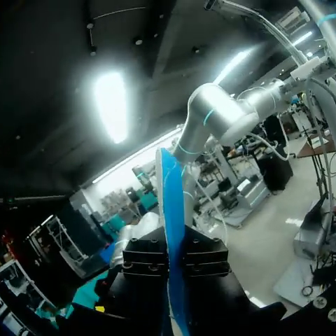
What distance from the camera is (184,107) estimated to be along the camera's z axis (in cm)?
570.4

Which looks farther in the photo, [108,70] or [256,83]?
[256,83]

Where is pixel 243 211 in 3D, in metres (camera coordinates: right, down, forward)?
(1.034, 0.601, 1.790)

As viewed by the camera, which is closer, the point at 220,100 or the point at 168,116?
the point at 220,100

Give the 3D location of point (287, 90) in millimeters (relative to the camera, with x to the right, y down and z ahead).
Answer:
(474, -319, 383)

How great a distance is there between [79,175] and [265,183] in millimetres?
6282

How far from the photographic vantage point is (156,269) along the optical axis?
6.6cm

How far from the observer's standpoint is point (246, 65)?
3925 millimetres

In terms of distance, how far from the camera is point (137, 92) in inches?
125.09

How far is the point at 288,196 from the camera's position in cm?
142.6

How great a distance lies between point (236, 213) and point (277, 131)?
5.531 ft

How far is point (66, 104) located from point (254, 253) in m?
3.59

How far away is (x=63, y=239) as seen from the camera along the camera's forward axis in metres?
3.00

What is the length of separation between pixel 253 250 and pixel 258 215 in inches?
24.08

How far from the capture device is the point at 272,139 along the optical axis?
2.16 metres

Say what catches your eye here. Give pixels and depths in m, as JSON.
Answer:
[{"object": "insole", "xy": [172, 211], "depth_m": 0.094}]

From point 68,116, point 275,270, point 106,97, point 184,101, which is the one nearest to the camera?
point 275,270

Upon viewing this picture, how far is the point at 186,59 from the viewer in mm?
3063
